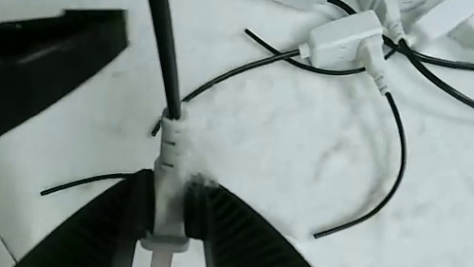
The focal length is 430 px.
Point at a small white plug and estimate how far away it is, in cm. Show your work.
Location: (462, 5)
Edge pixels: (433, 7), (450, 31)
Span in the image = sqrt((450 - 433)^2 + (31 - 7)^2) = 29 px
Physical span: about 2.0 cm
Distance from the camera = focal length * physical span / span in the image = 430 * 2.0 / 29 = 29.7 cm
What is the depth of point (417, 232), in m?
0.269
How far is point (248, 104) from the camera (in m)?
0.316
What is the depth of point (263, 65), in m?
0.323
